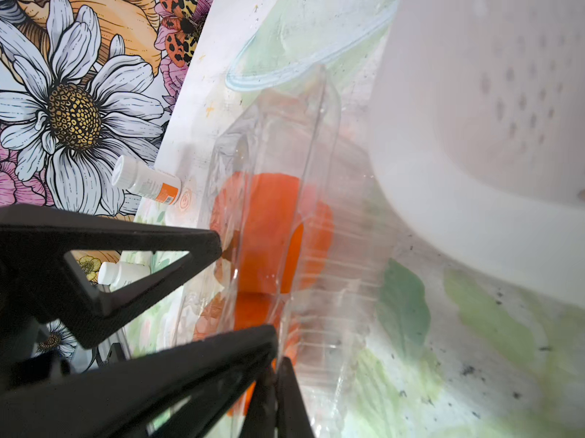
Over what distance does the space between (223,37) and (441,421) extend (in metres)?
0.466

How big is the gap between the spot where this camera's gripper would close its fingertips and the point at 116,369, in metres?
0.055

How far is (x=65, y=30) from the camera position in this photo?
37.5 centimetres

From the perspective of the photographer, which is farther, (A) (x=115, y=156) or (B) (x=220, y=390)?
(A) (x=115, y=156)

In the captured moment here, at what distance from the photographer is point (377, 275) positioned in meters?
0.159

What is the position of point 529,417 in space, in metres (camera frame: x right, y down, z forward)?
(0.099, 0.078, 0.108)

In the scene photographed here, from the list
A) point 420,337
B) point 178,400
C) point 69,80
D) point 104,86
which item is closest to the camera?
point 178,400

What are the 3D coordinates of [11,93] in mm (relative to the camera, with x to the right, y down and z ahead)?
(-434, -181, 351)

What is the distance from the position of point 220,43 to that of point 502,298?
17.17 inches

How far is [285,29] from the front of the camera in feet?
0.916

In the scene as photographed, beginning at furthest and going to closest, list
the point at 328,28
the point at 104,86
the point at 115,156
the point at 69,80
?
the point at 115,156, the point at 104,86, the point at 69,80, the point at 328,28

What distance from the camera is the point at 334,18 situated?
0.235 metres

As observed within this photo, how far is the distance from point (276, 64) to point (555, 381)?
302mm

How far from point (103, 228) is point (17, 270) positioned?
0.113 feet

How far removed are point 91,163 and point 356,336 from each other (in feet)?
1.772

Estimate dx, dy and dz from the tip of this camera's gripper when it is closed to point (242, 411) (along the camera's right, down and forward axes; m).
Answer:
(-0.015, 0.023, 0.008)

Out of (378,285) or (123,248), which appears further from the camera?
(378,285)

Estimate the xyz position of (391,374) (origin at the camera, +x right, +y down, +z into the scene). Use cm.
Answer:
(5.5, 8.2, 14.1)

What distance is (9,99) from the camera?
1.151 ft

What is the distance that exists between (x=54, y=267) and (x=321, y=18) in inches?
11.07

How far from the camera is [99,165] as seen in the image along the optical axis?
0.454 meters

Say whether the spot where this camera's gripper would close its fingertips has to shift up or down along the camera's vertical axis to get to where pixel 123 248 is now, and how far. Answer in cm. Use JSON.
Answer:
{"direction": "up", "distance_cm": 4.1}

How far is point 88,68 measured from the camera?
0.406 metres

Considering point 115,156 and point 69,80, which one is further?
point 115,156

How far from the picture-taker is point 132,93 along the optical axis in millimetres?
458

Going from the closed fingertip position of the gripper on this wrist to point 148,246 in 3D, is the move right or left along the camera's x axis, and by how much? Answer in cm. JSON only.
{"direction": "left", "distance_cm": 6.4}

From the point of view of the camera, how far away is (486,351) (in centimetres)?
12.1
